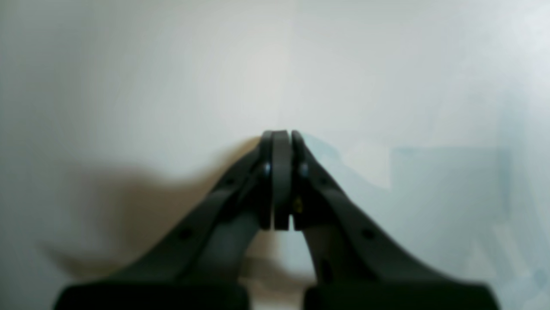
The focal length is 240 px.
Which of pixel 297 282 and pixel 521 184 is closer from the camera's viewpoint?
pixel 521 184

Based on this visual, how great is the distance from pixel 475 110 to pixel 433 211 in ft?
0.161

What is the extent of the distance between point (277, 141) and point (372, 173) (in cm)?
5.2

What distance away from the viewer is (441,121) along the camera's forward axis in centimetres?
10.4

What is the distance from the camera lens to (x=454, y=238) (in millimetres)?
108

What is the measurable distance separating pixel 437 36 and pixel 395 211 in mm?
82

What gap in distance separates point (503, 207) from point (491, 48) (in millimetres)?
69

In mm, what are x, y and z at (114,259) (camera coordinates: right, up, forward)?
(-129, -85, 190)

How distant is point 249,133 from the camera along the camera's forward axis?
13.9 cm

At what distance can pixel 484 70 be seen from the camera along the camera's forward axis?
0.096m

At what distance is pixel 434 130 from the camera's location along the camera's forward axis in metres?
0.106

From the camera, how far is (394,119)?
4.38 inches

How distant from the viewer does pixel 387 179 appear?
0.116 meters

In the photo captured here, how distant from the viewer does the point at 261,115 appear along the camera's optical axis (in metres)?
0.135

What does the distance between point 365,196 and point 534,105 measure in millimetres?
78

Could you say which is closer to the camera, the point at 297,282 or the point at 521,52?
the point at 521,52

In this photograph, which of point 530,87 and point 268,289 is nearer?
point 530,87

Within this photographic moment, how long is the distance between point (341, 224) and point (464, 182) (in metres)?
0.080

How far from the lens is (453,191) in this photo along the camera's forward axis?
10.6cm

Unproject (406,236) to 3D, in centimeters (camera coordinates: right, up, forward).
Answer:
(6.6, -4.1, 11.6)

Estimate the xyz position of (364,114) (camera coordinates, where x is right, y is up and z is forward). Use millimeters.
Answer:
(44, 20, 116)
